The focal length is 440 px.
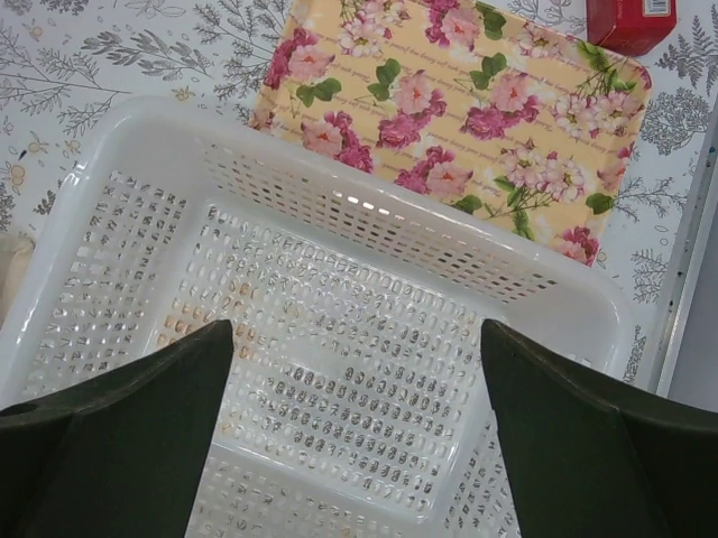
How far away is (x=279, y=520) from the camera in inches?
14.29

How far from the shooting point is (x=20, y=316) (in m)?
0.257

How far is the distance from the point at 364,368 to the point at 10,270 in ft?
0.975

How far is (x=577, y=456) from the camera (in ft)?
0.272

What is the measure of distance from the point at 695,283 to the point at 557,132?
182mm

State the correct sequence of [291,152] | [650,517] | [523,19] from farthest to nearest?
[523,19], [291,152], [650,517]

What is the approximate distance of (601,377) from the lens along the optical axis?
0.095 m

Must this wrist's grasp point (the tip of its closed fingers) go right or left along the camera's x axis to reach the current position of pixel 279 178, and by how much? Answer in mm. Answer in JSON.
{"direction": "left", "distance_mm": 50}

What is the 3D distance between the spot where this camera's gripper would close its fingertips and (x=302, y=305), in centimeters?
21.6

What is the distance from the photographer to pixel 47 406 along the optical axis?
7.7cm

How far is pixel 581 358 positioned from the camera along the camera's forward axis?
0.283 metres

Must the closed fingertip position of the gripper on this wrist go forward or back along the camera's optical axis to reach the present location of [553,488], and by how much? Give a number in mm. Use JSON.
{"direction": "back", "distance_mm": 56}

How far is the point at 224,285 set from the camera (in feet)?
1.176

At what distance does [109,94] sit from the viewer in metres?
0.364

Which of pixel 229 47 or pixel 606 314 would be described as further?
pixel 229 47

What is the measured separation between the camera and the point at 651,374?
0.377m

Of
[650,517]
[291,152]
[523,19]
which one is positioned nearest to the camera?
[650,517]

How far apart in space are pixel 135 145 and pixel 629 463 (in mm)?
290

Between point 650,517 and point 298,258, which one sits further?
point 298,258

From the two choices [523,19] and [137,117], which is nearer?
[137,117]

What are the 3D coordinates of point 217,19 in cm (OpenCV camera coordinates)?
(-11.9, -21.3, 36.5)

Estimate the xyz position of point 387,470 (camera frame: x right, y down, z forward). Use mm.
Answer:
(23, 161, 359)

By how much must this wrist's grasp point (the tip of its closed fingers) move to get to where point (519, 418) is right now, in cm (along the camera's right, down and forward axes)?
(4.2, 1.8, -3.7)

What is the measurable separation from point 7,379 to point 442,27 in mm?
397

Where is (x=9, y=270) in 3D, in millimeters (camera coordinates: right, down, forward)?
(-284, -3, 353)

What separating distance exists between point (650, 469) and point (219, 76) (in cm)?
39.2

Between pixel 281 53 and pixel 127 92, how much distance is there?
0.133m
